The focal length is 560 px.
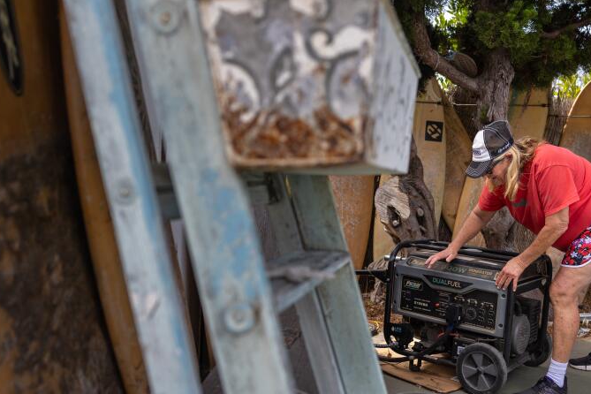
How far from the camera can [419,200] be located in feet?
14.6

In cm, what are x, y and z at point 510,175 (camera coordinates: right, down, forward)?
(115, -12, 300)

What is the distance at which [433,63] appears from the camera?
4.11 metres

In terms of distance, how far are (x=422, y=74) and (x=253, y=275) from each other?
13.1 feet

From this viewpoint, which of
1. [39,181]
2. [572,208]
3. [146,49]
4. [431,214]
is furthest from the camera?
[431,214]

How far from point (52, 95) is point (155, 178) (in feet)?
1.62

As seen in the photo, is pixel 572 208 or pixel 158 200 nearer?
pixel 158 200

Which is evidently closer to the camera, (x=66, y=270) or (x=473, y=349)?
(x=66, y=270)

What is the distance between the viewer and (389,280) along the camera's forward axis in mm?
3376

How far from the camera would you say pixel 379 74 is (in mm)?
763

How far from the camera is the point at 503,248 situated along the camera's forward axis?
14.4 ft

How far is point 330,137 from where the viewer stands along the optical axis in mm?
749

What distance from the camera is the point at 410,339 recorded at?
337 centimetres

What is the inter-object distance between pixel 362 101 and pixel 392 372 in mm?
2957

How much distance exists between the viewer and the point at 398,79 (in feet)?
3.05

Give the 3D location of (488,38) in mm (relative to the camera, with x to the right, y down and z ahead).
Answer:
(1307, -1069, 3808)

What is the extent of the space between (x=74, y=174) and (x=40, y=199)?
0.54 ft

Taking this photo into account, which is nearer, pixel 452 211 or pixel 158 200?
pixel 158 200

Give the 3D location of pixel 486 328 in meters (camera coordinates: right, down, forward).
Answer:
(1.04, 0.72, 3.03)

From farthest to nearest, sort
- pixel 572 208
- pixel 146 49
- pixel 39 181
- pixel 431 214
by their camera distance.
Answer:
pixel 431 214
pixel 572 208
pixel 39 181
pixel 146 49

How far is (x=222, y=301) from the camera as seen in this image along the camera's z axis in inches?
30.9

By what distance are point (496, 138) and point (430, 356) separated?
141 centimetres

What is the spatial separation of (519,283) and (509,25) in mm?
1726
